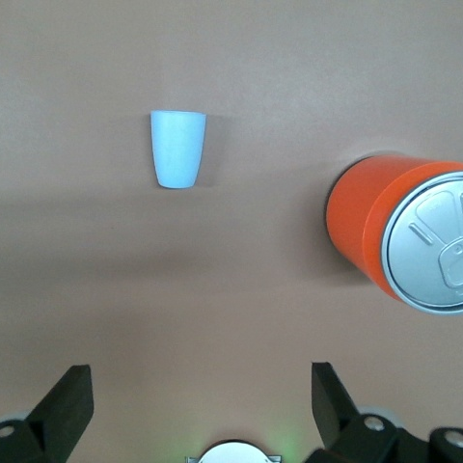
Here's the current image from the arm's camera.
To grasp the cup at (178, 130), the gripper must open about 7.0 centimeters.
Comparing the cup at (178, 130) and the orange can, the smaller distance from the camera belongs to the orange can.
Based on the photo, the length of the cup at (178, 130) is estimated at 11.0 centimeters.
